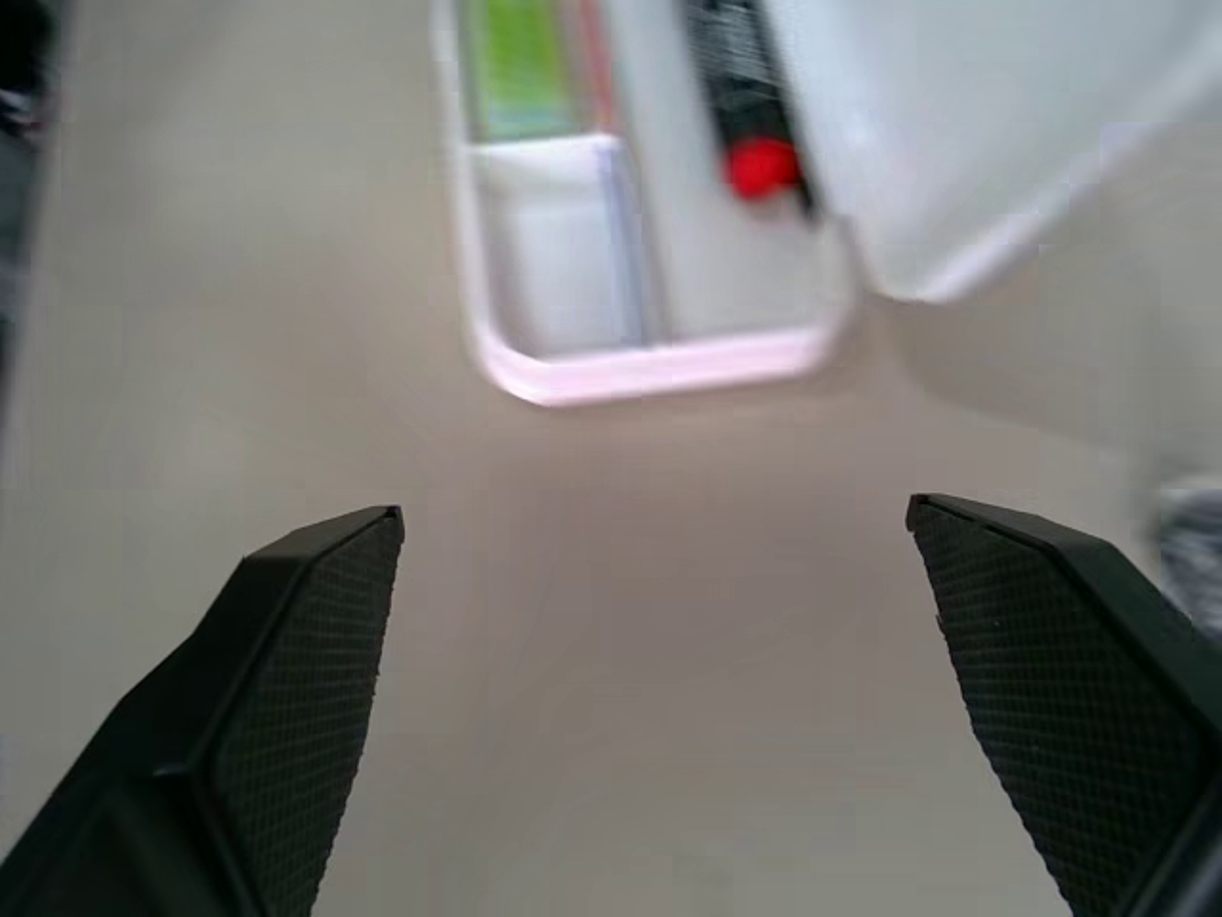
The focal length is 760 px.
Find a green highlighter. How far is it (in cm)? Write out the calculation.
Location: (524, 81)
Edges: (475, 72), (566, 61)
Size in the image = sqrt((566 - 475)^2 + (72 - 61)^2) = 92 px
Physical size ≈ 2.4 cm
Distance = focal length * physical size / size in the image = 760 * 2.4 / 92 = 19.8 cm
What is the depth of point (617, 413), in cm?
16.4
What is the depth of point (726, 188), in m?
0.185
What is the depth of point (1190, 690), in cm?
5.9
